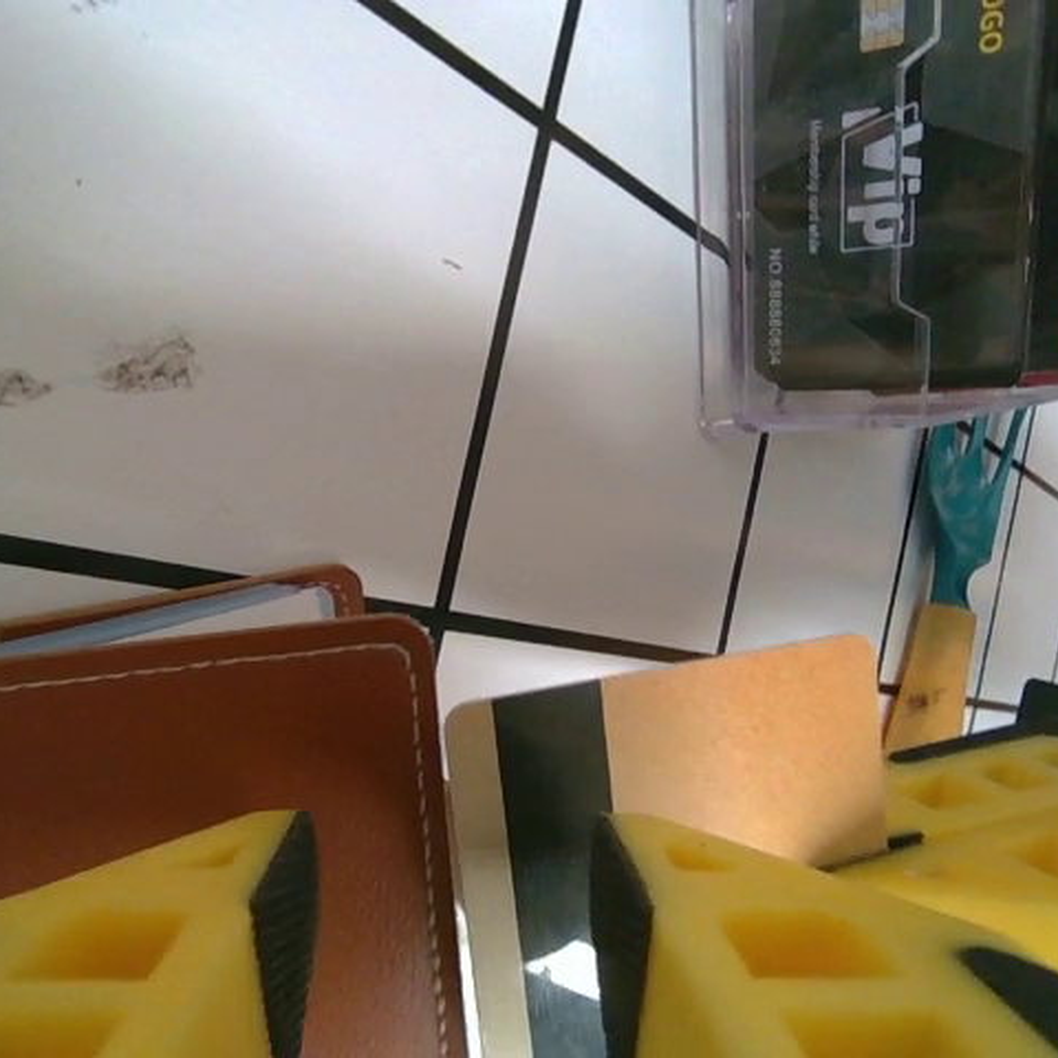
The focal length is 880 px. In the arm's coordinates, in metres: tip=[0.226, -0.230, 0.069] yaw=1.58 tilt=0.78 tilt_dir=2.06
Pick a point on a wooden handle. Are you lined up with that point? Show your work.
Wooden handle: pixel (933, 671)
Spot straight below the gripper: (443, 845)
Gap right in the picture ≈ 0.257 m
Gap up in the picture ≈ -0.040 m (measured in the arm's xy plane; from this camera angle, the point appears above the landing spot)
Picture right, in the arm's axes = (cos(yaw), sin(yaw)) = (cos(1.58), sin(1.58)) = (-0.009, 1.000)
Picture up, in the arm's axes = (-sin(yaw), cos(yaw)) = (-1.000, -0.009)
Move = gap right × picture right + gap up × picture up = 0.257 × (-0.009, 1.000) + (-0.040) × (-1.000, -0.009) = (0.038, 0.257) m
Target = tip + move = (0.226, -0.230) + (0.038, 0.257) = (0.264, 0.027) m
Distance to move = √(0.038² + 0.257²) = 0.260 m
Lined up (within 0.02 m)? 0.260 ≥ 0.02, so no
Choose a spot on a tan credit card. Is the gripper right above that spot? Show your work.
Tan credit card: pixel (732, 728)
Spot straight below the gripper: (443, 845)
Gap right in the picture ≈ 0.032 m
Gap up in the picture ≈ 0.010 m
Picture right, in the arm's axes = (cos(yaw), sin(yaw)) = (cos(1.58), sin(1.58)) = (-0.009, 1.000)
Picture up, in the arm's axes = (-sin(yaw), cos(yaw)) = (-1.000, -0.009)
Move = gap right × picture right + gap up × picture up = 0.032 × (-0.009, 1.000) + 0.010 × (-1.000, -0.009) = (-0.010, 0.032) m
Target = tip + move = (0.226, -0.230) + (-0.010, 0.032) = (0.216, -0.198) m
Distance to move = √((-0.010)² + 0.032²) = 0.034 m
Lined up (within 0.02 m)? 0.034 ≥ 0.02, so no
